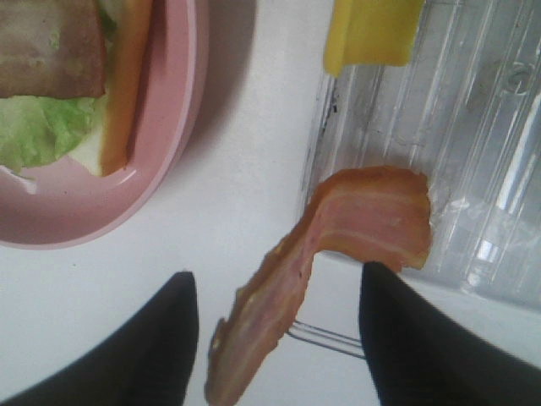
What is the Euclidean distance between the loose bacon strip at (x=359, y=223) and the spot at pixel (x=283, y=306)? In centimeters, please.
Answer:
7.3 centimetres
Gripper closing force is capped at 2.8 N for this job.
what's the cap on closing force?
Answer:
2.8 N
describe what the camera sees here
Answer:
A strip of bacon lies partly on a clear tray near two dark gripper fingers, with a pink plate holding bread, lettuce and meat at the upper left and a yellow object at the top.
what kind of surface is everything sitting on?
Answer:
It's all on a plain white or light grey surface, likely a tabletop.
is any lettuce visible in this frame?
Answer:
Yes, at the left.
